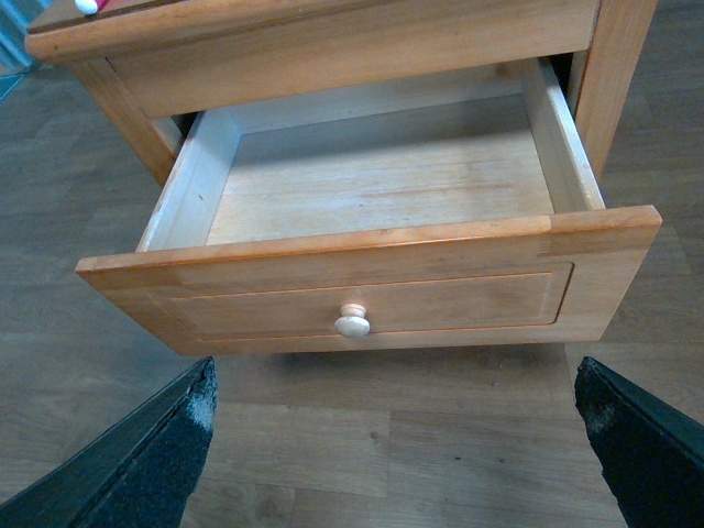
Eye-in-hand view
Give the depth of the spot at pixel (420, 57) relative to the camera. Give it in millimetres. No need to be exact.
332 mm
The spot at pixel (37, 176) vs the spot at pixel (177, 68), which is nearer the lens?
the spot at pixel (177, 68)
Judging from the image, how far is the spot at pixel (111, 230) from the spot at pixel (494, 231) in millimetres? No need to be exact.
970 mm
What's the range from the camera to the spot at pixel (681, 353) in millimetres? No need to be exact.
572 mm
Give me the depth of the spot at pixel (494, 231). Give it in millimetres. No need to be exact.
236 mm
